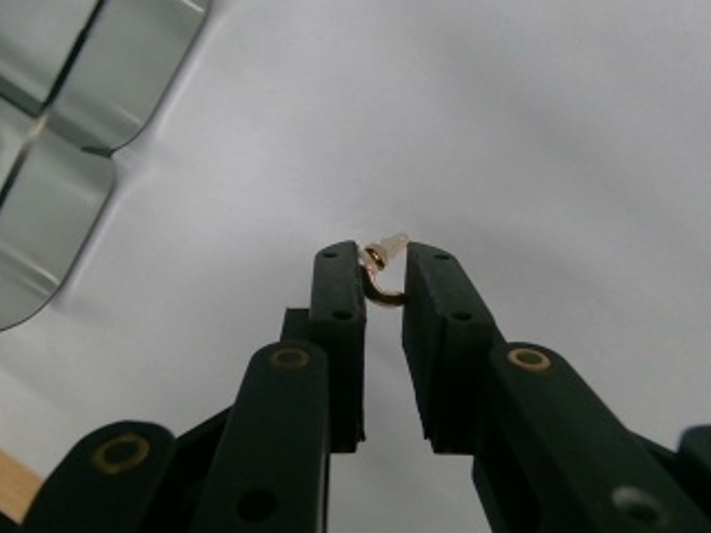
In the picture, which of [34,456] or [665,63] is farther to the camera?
[34,456]

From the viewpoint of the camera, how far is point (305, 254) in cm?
14.8

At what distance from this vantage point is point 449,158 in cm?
14.2

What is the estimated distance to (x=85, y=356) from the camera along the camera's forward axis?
0.509 ft

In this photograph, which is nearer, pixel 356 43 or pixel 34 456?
pixel 356 43

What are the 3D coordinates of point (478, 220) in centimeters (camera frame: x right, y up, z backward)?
(3.6, 1.4, -14.4)

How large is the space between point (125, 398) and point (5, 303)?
4.9 cm

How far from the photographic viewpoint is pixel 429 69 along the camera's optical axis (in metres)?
0.14

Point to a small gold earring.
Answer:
[383,278]

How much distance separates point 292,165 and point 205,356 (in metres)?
0.07

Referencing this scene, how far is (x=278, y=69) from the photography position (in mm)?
140

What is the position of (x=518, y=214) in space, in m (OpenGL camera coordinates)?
(0.048, 0.015, -0.144)

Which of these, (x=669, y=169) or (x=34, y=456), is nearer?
(x=669, y=169)

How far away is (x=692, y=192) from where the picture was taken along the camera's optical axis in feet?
0.46

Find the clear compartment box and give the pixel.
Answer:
[5,143]

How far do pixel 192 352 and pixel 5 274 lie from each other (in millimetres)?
65

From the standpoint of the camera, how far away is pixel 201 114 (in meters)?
0.14

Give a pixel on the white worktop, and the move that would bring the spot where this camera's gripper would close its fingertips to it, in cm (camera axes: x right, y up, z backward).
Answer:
(592, 134), offset (6.2, 4.4, -2.7)

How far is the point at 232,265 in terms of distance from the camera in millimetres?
149

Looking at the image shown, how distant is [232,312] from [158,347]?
0.090 ft
